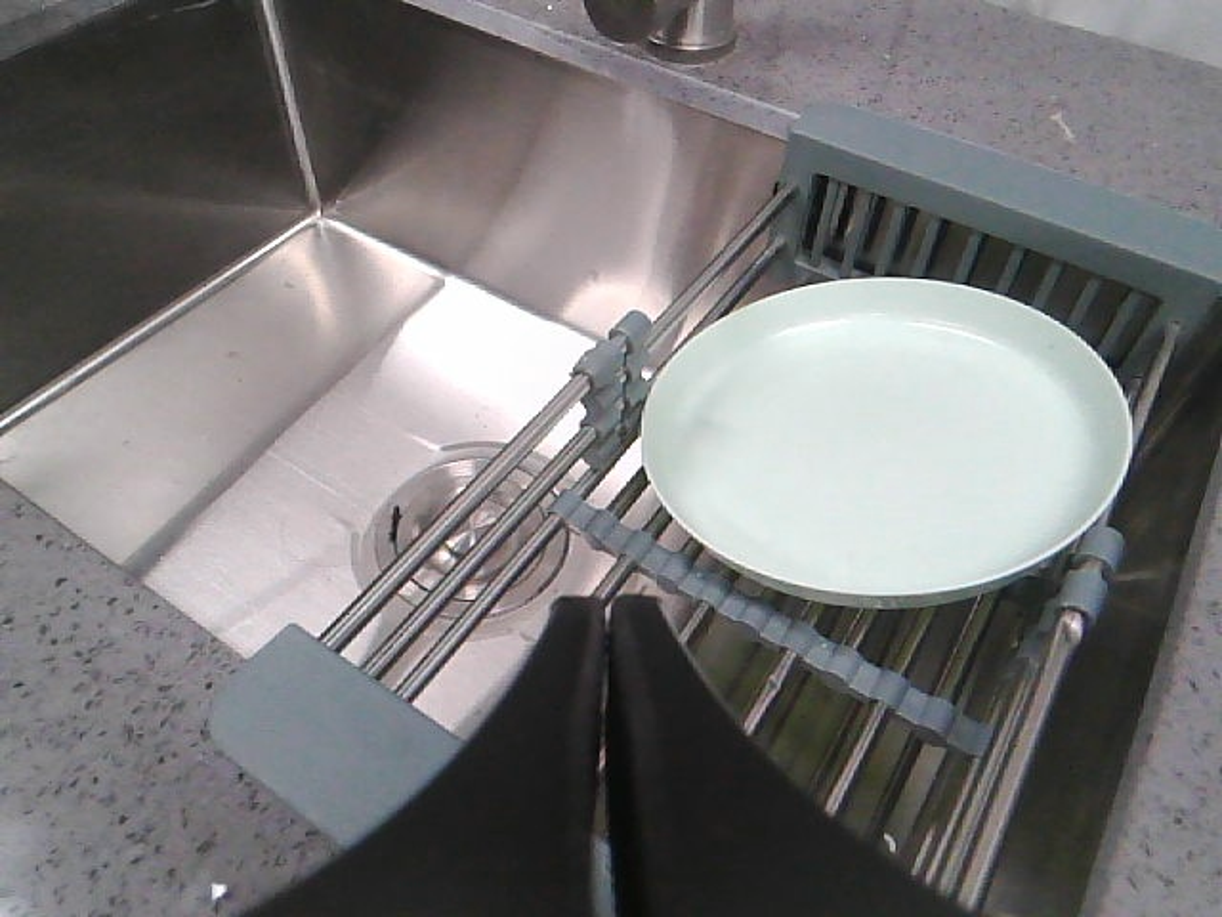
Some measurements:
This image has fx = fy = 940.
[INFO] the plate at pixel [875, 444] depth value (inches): 15.5
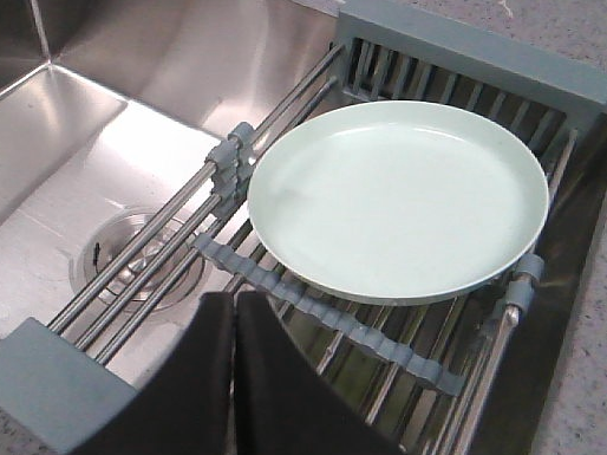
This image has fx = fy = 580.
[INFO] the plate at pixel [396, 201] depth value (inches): 15.6
